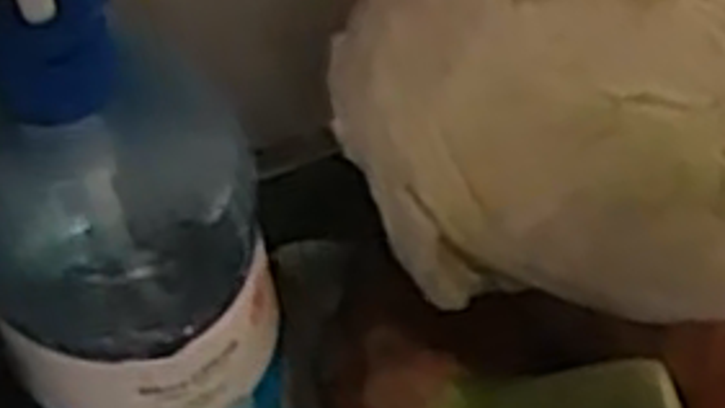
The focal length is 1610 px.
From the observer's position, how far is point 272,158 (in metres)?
0.682

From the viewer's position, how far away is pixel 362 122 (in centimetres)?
56.0

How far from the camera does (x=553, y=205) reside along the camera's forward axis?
0.533 m

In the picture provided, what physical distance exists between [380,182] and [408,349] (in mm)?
83

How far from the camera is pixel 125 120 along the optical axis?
0.493 metres

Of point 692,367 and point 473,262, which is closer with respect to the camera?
point 473,262

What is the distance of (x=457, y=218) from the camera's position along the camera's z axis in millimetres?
546

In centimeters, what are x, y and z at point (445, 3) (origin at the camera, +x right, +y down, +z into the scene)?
(2.8, -6.9, 55.5)

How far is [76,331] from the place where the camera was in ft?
1.626

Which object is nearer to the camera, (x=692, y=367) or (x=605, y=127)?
(x=605, y=127)

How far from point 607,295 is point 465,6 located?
4.45 inches

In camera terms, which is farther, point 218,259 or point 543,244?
point 543,244

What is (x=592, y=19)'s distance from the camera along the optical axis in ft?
1.816

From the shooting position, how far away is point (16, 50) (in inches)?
18.50

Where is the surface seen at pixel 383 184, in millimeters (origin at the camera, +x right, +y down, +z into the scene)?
(7, -7, 567)

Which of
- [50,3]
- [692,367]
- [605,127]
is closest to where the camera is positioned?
[50,3]

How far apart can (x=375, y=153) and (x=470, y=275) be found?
0.179ft

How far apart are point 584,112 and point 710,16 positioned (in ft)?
0.200

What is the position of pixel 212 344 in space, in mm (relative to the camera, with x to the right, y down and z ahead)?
(-47, 44, 509)

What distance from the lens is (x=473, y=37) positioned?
548 mm

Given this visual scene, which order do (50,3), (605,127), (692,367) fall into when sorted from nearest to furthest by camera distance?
(50,3) < (605,127) < (692,367)

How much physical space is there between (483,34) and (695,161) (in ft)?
0.275

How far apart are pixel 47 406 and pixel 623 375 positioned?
0.194 metres
